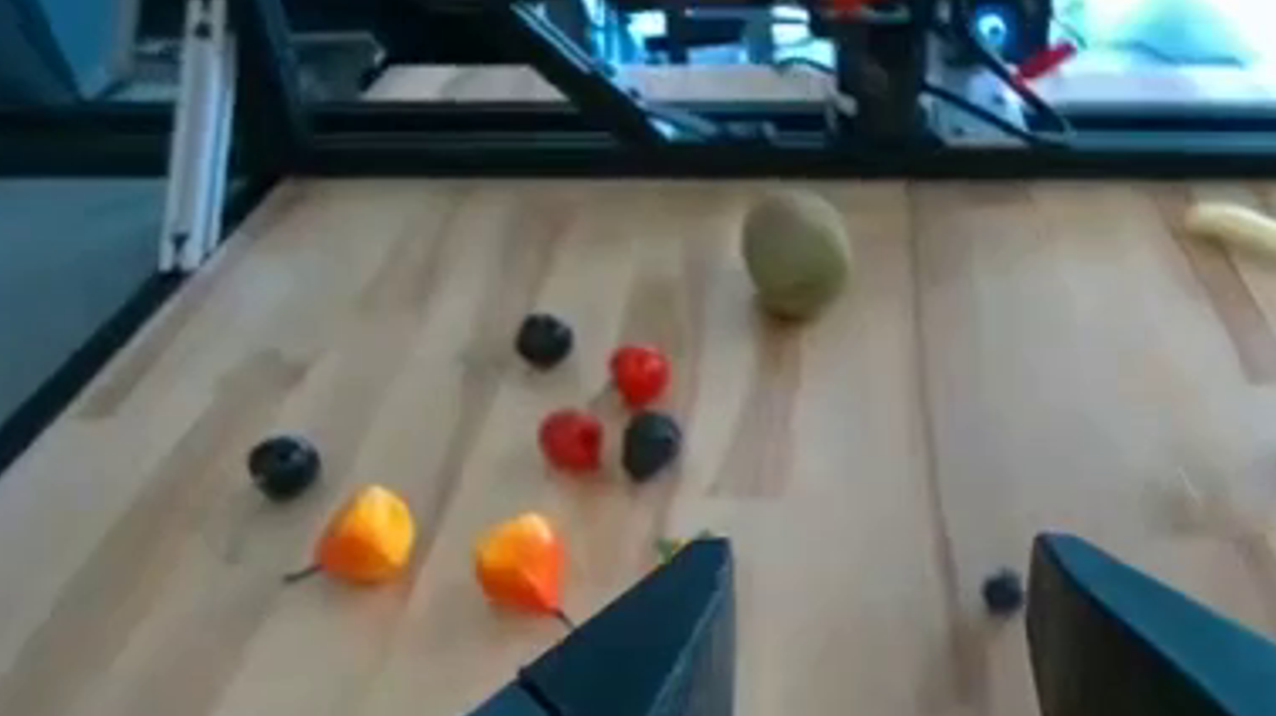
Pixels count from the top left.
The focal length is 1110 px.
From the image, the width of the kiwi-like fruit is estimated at 4.9 centimeters.
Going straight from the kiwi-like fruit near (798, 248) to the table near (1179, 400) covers 18.1 centimeters.
